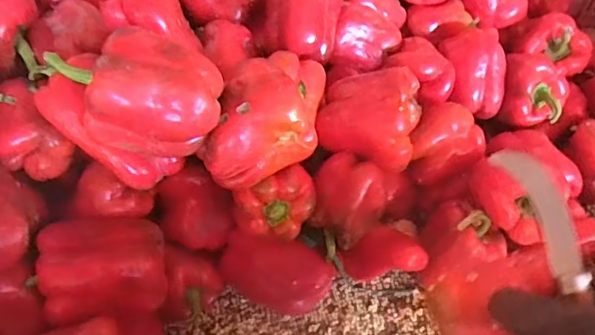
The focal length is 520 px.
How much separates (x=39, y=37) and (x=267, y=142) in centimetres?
28.6

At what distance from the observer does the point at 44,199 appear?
1.864 ft

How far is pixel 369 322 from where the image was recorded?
0.607 meters

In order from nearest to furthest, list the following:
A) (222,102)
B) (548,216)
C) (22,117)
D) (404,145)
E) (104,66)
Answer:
(548,216) → (104,66) → (222,102) → (22,117) → (404,145)

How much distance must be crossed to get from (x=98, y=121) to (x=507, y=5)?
22.78 inches

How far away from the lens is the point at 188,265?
0.564 m

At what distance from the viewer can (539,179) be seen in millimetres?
338

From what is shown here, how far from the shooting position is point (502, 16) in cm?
73.5

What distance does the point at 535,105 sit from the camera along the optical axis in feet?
2.283

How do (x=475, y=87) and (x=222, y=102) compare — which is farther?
(x=475, y=87)

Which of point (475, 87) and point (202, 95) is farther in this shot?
point (475, 87)

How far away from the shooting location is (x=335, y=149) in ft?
1.864

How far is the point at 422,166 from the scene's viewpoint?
619 mm

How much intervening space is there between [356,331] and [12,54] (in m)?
0.472

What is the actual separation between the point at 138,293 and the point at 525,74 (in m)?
0.547

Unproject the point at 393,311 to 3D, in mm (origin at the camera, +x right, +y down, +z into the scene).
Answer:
(113, 169, 617)

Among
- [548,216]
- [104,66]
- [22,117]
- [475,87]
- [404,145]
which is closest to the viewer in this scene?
[548,216]

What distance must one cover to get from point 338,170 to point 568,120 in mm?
340

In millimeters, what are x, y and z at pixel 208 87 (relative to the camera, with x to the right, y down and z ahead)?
(-74, -66, 432)

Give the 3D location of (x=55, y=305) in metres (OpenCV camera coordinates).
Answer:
(-0.224, 0.127, 0.486)

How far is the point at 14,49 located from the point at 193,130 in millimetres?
239

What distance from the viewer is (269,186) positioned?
1.704ft

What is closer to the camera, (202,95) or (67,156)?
(202,95)
